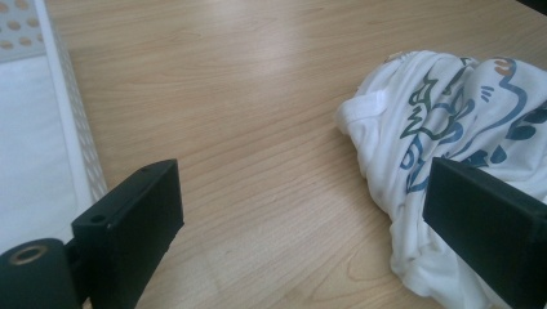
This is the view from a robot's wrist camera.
### I need to know: is the spot at pixel x=80, y=179 nearer the camera than the spot at pixel x=386, y=148 is?
1) Yes
2) No
1

### the depth at the spot at pixel x=458, y=122?
1) 17.2 cm
2) 8.8 cm
1

### Find the distance between the spot at pixel x=61, y=147 and the camera.
1) 21.0 cm
2) 10.4 cm
1

### Give me the depth of the spot at pixel x=186, y=269.
1) 17.1 cm
2) 10.4 cm
1

### Distance from camera: which is greater, the spot at pixel x=493, y=106 or the spot at pixel x=39, y=166?
1) the spot at pixel x=493, y=106
2) the spot at pixel x=39, y=166
2

